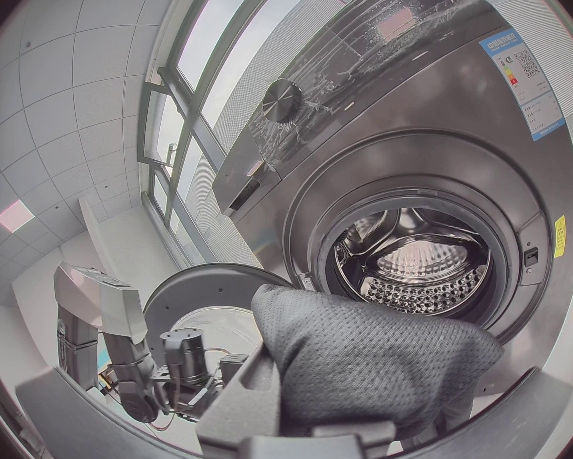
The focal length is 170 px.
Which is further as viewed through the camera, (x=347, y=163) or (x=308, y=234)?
(x=308, y=234)

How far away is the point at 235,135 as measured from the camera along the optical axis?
1.307 meters

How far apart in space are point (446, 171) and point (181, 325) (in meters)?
0.502

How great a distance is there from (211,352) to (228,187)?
34.9 centimetres

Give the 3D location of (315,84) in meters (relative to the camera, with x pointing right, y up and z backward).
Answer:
(0.034, 0.173, -0.169)

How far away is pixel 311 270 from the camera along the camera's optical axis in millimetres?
343

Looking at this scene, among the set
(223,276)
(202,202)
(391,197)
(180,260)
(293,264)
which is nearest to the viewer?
(391,197)

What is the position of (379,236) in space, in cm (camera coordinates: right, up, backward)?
(29.8, -2.0, -51.5)

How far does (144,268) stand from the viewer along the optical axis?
2.904m

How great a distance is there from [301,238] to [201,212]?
2.327m

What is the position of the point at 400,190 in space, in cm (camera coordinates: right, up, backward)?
(13.5, 4.7, -18.0)

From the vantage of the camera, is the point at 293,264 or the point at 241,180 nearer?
the point at 241,180

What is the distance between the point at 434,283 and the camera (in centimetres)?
42.1

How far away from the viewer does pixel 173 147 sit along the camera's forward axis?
1854mm

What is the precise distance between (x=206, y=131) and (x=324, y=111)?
65.32 inches

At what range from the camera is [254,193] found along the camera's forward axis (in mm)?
326

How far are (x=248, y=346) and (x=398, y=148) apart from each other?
37.8 centimetres

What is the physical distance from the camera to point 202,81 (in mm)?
1194

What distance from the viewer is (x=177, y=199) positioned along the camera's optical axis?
255.0cm

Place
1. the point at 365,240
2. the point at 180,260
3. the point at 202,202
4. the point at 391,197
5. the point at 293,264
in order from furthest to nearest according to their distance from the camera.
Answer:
the point at 180,260 > the point at 202,202 > the point at 365,240 > the point at 293,264 > the point at 391,197

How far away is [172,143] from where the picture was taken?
1.832 m

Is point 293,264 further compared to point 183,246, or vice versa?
point 183,246

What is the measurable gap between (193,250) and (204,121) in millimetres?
2376
